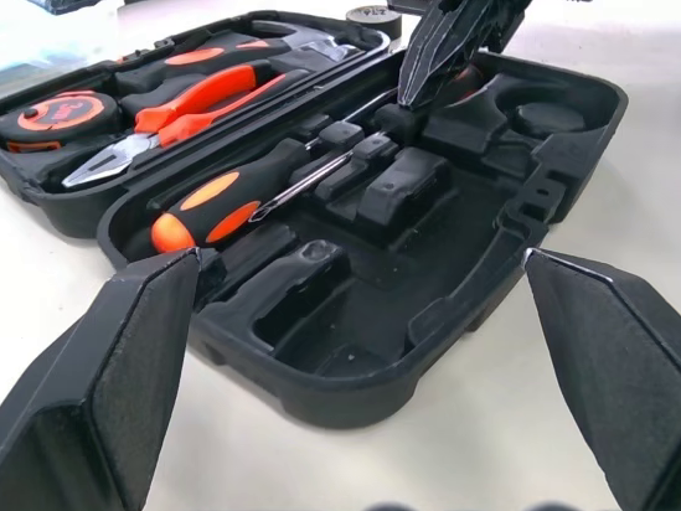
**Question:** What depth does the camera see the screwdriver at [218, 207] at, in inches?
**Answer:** 7.9 inches

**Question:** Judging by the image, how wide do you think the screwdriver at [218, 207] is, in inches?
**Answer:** 0.9 inches

